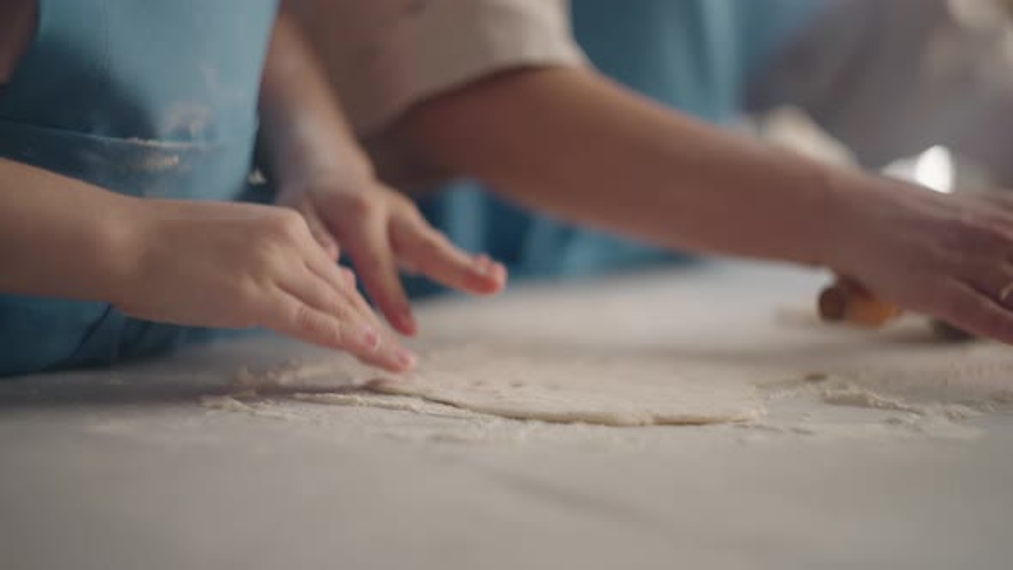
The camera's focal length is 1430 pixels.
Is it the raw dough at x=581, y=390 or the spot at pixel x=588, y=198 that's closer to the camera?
The raw dough at x=581, y=390
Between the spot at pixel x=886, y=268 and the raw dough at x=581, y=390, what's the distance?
197 millimetres
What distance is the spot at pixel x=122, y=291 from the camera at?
642 millimetres
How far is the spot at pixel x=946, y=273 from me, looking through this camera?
748 millimetres
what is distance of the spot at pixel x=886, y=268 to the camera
772 millimetres
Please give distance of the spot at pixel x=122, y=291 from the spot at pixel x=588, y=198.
354 millimetres
